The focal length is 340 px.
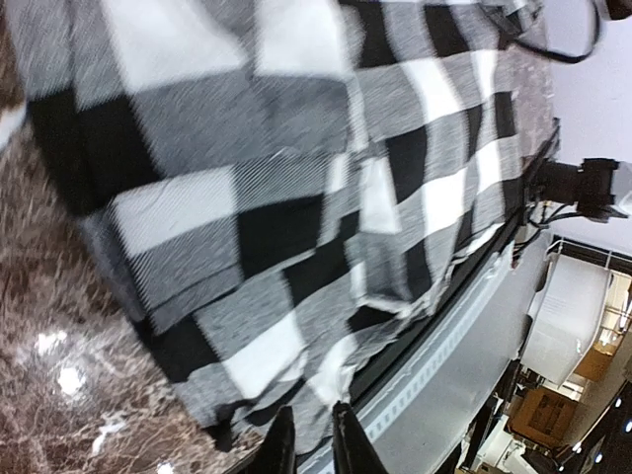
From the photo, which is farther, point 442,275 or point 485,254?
point 485,254

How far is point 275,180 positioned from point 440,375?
32.7 cm

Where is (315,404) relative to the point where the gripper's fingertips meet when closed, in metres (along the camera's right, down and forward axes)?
(0.002, 0.036, 0.076)

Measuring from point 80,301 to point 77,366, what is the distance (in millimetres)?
29

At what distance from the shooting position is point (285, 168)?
0.390 ft

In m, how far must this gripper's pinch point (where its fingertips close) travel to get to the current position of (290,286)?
0.060

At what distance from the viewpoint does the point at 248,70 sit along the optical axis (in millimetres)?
100

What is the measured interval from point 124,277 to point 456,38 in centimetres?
24.0

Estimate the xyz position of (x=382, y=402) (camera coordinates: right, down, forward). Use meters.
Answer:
(0.064, 0.141, 0.263)

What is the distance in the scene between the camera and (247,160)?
0.110 m

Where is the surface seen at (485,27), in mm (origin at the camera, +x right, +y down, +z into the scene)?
(137, -161, 200)

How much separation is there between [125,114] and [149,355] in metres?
0.096

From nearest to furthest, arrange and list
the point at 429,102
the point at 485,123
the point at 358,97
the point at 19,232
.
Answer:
the point at 19,232 → the point at 358,97 → the point at 429,102 → the point at 485,123

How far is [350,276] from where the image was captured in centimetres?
16.5

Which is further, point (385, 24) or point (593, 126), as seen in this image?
point (593, 126)

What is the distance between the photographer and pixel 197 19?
0.283 feet

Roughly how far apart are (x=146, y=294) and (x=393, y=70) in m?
0.159

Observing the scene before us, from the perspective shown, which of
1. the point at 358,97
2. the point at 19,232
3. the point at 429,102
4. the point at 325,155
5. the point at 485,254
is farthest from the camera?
the point at 485,254

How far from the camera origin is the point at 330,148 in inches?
5.01

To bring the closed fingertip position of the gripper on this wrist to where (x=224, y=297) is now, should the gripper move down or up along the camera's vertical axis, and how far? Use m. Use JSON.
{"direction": "up", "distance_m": 0.032}

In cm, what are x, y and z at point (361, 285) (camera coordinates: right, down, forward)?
(2.8, 2.5, 17.2)

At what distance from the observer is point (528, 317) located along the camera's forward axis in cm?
66.7

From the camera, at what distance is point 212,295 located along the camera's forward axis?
0.388ft

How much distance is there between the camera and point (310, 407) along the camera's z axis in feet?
0.548

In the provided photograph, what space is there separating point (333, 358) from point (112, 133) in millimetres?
145

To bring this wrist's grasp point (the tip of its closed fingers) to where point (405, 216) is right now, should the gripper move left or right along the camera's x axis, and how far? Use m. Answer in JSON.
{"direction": "right", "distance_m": 0.055}

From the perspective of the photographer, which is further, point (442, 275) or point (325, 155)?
point (442, 275)
